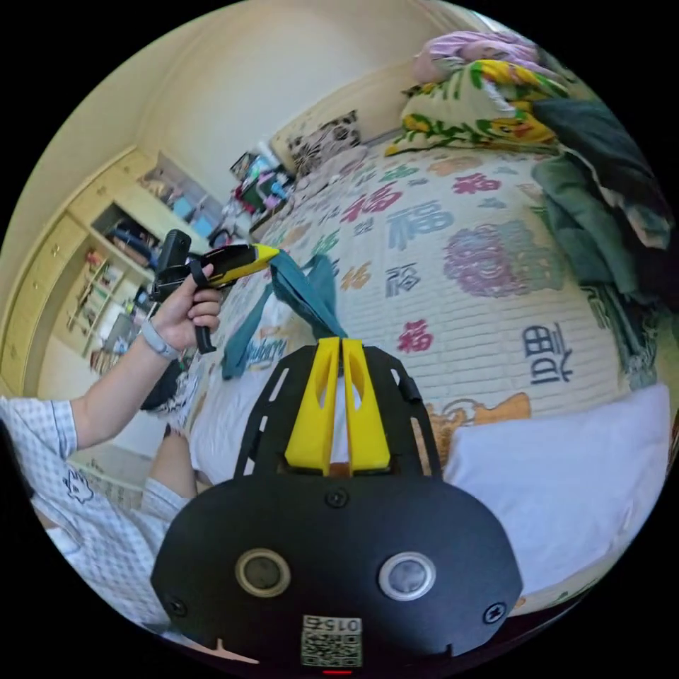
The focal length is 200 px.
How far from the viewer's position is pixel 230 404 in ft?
1.577

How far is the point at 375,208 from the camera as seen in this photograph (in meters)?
0.532

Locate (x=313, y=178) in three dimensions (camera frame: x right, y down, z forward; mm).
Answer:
(-219, -1317, 1250)

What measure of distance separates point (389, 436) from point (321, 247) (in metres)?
0.628

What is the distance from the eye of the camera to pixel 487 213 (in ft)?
0.951

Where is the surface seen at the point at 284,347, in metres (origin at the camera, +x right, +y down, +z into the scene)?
(-0.130, 0.007, 0.443)

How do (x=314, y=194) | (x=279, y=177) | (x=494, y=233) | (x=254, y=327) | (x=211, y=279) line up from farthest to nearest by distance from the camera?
(x=279, y=177), (x=314, y=194), (x=254, y=327), (x=494, y=233), (x=211, y=279)

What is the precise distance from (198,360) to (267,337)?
0.655 metres

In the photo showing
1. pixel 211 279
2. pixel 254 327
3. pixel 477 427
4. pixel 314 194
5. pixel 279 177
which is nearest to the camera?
pixel 477 427

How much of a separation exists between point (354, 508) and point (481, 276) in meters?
0.331

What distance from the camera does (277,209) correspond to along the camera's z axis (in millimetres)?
1614

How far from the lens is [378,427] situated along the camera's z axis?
68mm

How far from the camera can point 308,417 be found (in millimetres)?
72

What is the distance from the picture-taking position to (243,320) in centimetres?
69.3

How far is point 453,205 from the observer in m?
0.355

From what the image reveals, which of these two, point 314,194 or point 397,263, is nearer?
point 397,263

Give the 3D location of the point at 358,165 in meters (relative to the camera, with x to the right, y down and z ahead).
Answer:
(0.115, -1.208, 1.016)

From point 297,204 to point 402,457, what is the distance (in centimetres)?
165.1

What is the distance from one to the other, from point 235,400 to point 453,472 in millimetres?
508

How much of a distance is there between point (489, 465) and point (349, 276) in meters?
0.411

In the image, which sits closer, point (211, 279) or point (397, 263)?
point (211, 279)

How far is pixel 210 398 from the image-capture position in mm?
586

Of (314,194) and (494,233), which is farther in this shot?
(314,194)
